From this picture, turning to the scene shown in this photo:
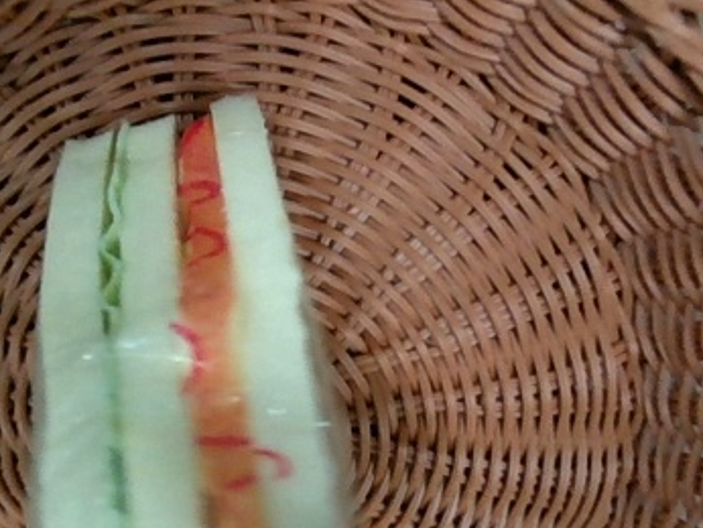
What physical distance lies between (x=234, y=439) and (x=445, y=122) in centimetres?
10.0

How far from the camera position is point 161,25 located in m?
0.197

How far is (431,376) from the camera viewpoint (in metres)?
0.212

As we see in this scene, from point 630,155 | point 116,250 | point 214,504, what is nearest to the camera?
point 214,504

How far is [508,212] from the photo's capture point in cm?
20.2

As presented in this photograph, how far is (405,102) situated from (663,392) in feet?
0.331

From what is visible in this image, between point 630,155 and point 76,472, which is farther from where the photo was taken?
point 630,155

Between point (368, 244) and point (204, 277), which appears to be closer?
point (204, 277)

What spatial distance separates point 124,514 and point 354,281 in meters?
0.094

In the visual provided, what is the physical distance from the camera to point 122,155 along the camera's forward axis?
0.169 metres

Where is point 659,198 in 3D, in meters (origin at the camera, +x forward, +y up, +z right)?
(0.184, 0.015, 0.072)

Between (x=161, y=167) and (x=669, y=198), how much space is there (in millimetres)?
114

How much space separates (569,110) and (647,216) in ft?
0.105

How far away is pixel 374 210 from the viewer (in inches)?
8.09

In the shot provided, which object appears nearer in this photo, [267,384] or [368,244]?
[267,384]

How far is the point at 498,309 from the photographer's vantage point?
0.207 metres

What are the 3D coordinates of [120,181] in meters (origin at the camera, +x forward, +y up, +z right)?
(0.165, 0.017, -0.048)

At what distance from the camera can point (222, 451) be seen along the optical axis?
140 mm

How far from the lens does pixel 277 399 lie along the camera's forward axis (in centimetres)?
14.7

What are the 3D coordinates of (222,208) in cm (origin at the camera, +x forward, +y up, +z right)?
(15.9, 1.1, -2.6)

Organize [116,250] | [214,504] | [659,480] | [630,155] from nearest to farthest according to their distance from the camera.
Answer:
[214,504] → [116,250] → [630,155] → [659,480]

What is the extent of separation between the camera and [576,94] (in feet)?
0.603
